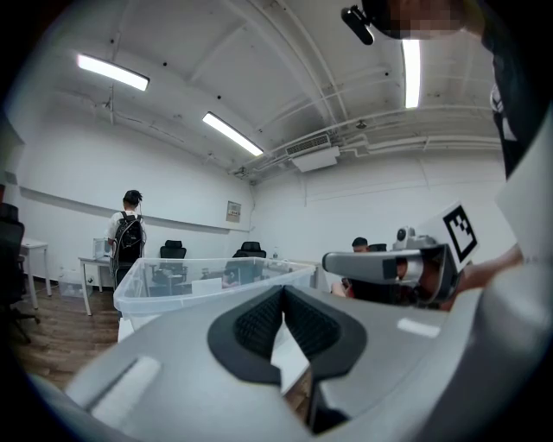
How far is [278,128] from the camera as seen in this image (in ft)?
7.95

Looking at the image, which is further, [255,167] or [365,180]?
[255,167]

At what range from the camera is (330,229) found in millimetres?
2645

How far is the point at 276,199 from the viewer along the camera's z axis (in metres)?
3.61

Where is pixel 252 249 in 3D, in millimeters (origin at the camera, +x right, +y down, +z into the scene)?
(-461, 515, 2187)

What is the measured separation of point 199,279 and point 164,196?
8.851 feet

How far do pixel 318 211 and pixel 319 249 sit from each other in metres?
0.83

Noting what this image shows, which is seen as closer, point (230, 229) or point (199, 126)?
point (199, 126)

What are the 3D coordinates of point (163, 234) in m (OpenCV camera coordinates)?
(-2.387, 0.293, 2.153)

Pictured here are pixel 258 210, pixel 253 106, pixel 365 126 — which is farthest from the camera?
pixel 258 210

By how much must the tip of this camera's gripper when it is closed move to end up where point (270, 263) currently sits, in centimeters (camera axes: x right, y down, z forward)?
(-5.7, 19.8, 61.6)

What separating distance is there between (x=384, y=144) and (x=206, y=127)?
341.1cm

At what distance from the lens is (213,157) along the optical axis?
262.3 cm

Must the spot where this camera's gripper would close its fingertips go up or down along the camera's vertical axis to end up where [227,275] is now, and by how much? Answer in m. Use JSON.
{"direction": "down", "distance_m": 0.250}

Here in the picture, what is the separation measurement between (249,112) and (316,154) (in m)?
1.53

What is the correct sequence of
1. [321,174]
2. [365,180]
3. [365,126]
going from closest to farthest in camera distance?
[365,126] < [365,180] < [321,174]

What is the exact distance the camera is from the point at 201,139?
235.6 centimetres

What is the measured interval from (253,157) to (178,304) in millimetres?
3614

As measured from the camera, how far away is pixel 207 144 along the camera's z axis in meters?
2.48

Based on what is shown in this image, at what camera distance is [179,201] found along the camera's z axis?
2.42 m

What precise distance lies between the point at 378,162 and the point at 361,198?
90.7 centimetres

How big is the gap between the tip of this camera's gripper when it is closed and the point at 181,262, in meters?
0.62

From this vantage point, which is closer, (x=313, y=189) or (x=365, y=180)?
(x=365, y=180)

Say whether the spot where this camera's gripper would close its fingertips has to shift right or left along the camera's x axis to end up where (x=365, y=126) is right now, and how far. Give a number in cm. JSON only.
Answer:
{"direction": "right", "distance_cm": 128.8}

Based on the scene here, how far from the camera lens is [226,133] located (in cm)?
180.2

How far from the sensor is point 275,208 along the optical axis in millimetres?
3566

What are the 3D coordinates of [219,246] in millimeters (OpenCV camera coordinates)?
(-1561, 691, 3196)
